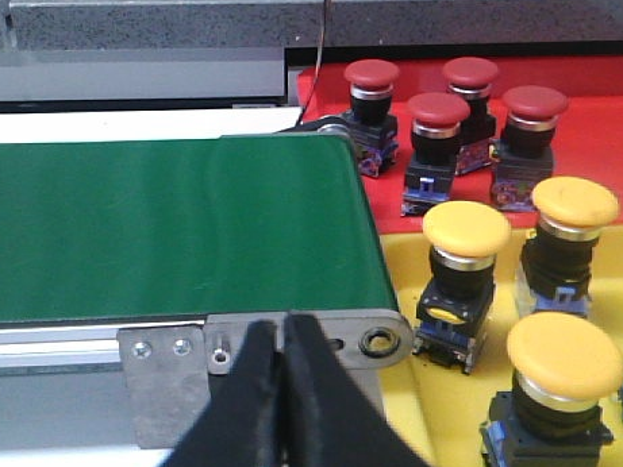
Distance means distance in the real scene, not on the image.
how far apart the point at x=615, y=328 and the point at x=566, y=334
Around 5.3 in.
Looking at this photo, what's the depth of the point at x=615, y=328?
Approximately 14.1 in.
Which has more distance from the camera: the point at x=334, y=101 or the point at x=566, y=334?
The point at x=334, y=101 is farther.
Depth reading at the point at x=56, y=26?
I'd estimate 20.2 in.
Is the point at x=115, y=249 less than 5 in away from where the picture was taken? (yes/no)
No
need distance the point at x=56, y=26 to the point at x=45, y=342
roughly 13.6 in
